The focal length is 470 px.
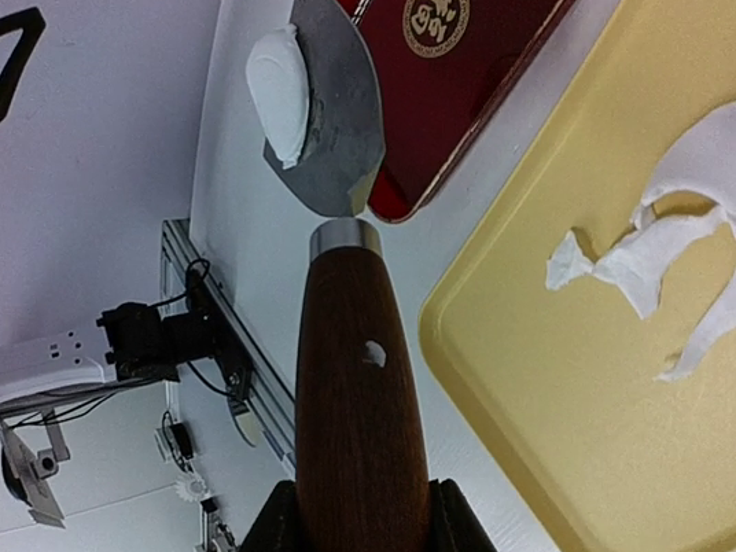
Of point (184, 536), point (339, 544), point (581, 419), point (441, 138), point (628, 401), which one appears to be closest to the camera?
point (339, 544)

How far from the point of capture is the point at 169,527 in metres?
1.724

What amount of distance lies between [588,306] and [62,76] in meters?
0.590

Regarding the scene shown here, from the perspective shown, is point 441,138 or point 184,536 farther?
point 184,536

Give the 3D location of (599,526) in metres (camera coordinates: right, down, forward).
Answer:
(0.132, 0.145, 0.224)

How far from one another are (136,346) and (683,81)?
55.1 cm

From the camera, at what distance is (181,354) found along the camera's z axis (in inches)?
21.71

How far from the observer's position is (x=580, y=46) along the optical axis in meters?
0.194

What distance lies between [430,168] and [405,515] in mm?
238

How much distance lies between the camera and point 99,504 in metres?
1.522

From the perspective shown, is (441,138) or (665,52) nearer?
(665,52)

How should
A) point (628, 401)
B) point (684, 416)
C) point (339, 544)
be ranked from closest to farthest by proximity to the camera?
point (339, 544), point (684, 416), point (628, 401)

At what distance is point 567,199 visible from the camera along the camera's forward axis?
21.7 centimetres

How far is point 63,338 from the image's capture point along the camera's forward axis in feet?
1.517

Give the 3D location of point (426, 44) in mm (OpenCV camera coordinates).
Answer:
(36, -143, 267)

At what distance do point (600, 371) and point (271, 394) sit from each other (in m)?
0.376

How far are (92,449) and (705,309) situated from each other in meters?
1.787

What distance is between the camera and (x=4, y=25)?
7.64 inches

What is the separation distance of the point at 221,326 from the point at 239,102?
0.892 ft

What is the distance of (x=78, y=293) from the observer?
25.53 inches

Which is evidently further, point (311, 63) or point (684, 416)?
point (684, 416)

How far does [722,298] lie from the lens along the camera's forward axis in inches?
6.31

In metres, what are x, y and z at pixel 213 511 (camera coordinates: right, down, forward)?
(-0.306, 0.468, 0.828)
